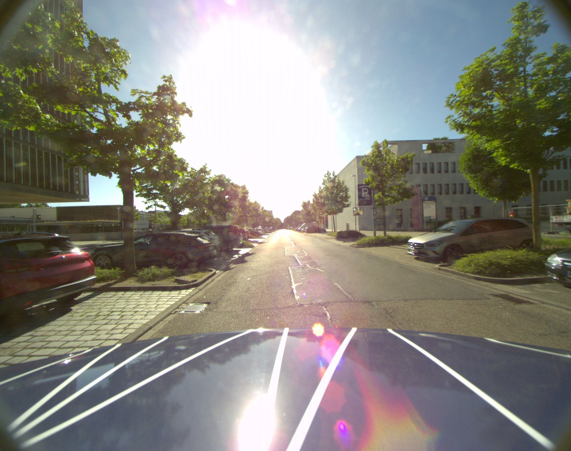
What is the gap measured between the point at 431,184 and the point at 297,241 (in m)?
36.5

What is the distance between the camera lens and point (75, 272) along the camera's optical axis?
4.07m

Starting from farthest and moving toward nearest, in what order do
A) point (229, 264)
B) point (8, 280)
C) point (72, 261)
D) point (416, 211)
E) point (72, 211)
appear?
1. point (72, 211)
2. point (416, 211)
3. point (229, 264)
4. point (72, 261)
5. point (8, 280)

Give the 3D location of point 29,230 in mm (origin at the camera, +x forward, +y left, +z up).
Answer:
(42472, 54530, -553)

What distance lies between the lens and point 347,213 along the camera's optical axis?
48787 millimetres

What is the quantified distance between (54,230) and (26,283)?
66738 millimetres

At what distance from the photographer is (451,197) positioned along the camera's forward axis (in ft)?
136

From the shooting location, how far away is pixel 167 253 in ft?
25.2

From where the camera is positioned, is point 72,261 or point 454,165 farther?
point 454,165

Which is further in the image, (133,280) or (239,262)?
(239,262)

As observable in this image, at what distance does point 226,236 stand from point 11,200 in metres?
24.6

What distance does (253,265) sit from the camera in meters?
9.04

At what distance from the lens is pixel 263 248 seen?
16.2 meters

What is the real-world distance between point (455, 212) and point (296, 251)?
45065 millimetres

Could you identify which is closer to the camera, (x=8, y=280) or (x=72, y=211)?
(x=8, y=280)

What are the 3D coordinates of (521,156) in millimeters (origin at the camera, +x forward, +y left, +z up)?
(5631, -6607, 1986)

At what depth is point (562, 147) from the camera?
5.17m

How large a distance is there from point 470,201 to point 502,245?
46.2 metres

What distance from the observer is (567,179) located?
4215 centimetres

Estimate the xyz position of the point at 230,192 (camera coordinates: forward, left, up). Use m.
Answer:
(14.46, 4.01, 2.57)

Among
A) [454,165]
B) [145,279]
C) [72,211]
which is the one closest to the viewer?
[145,279]

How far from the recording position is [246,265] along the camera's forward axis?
918 cm

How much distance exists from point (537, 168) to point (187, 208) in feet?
113
